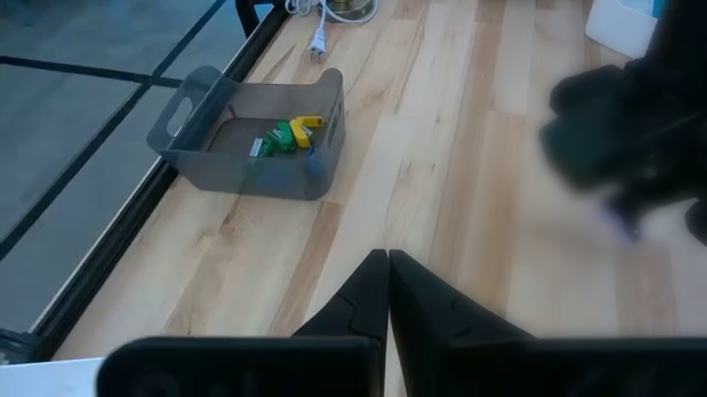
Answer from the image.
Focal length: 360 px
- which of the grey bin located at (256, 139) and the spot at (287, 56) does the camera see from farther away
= spot at (287, 56)
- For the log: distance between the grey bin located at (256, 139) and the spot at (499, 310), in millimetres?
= 324
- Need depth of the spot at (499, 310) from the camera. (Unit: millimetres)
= 317
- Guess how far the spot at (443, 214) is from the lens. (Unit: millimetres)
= 377
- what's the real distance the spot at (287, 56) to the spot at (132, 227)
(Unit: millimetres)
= 337
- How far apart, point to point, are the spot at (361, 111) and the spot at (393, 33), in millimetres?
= 178
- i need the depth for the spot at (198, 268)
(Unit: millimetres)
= 376
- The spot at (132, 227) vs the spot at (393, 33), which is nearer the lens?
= spot at (132, 227)
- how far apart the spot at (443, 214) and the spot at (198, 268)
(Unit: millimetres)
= 265
